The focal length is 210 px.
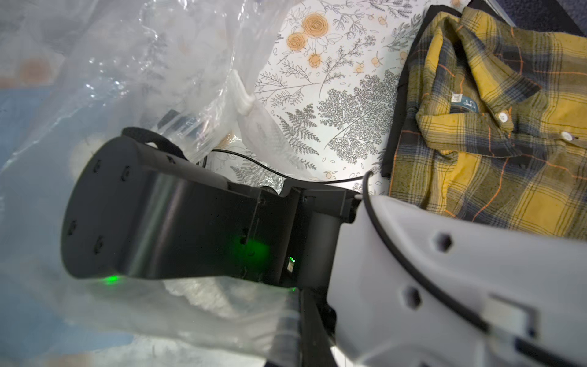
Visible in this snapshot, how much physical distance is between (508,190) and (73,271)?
366 millimetres

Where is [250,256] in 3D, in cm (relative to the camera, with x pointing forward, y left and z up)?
(10.7, 2.3, -3.6)

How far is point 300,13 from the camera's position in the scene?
12.24 inches

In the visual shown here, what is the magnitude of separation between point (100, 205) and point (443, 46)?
1.095 ft

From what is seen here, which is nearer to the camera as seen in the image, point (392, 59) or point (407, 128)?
point (407, 128)

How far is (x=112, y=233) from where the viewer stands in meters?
0.073

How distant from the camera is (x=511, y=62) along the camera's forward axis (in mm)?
246

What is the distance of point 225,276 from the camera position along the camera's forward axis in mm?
97

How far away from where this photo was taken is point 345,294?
0.269 ft

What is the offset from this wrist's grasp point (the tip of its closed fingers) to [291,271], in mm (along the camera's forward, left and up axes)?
(20, 2, 4)

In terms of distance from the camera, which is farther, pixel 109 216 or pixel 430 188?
pixel 430 188

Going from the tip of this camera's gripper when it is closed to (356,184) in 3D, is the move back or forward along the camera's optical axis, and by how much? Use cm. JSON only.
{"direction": "forward", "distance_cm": 18.5}

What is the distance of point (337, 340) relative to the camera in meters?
0.079

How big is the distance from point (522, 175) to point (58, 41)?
0.603 metres

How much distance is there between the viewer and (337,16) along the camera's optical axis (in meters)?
0.315

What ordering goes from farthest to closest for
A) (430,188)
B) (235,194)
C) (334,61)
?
(334,61) > (430,188) > (235,194)

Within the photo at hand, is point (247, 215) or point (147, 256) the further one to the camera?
point (247, 215)

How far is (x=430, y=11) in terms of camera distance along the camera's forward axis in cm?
31.0

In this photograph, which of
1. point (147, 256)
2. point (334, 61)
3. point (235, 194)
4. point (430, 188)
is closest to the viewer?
point (147, 256)

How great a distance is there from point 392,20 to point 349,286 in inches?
15.17

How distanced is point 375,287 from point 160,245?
7.6 centimetres

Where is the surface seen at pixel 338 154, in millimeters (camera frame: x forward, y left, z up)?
(285, -59, 35)

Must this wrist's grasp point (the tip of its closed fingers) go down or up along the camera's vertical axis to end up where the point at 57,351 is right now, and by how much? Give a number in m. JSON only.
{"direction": "down", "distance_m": 0.122}

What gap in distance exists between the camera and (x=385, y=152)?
290 mm

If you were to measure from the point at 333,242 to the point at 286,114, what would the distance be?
22.3 cm

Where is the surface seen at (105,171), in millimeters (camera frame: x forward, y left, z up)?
(87, 81, 4)

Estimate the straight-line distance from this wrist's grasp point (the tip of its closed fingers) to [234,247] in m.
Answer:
0.036
